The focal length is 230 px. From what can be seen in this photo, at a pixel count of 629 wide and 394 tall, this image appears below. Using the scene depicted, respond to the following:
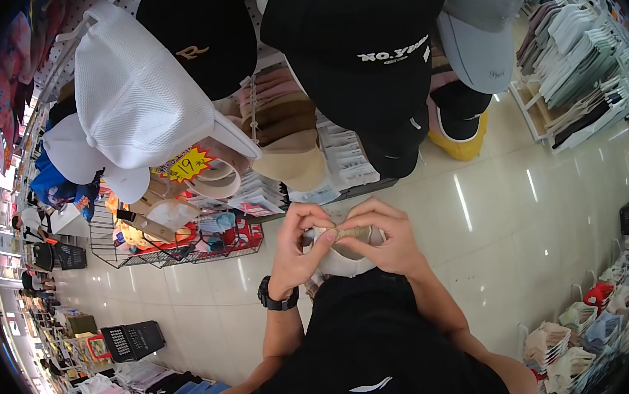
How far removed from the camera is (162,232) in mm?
573

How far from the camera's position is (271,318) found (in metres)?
0.365

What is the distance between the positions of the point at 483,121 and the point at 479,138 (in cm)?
16.2

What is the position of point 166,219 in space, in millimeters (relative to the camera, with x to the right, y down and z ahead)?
(-446, 72, 591)

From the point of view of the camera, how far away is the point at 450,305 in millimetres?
338

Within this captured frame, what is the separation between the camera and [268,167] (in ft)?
1.583

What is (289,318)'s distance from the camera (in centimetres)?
37.7

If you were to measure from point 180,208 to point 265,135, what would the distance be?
1.264 ft

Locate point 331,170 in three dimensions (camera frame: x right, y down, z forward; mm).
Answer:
(66, -105, 909)

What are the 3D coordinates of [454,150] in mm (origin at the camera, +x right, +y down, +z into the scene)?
(878, -283, 1233)

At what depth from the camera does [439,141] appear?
3.904 ft

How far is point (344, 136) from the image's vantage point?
77.8cm

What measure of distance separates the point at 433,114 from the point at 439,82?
4.06 inches

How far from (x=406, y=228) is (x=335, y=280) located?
0.347 metres

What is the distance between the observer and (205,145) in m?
0.469

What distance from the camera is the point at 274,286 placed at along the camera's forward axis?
1.126ft

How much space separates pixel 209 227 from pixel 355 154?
0.647 m

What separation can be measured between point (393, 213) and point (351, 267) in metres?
0.111
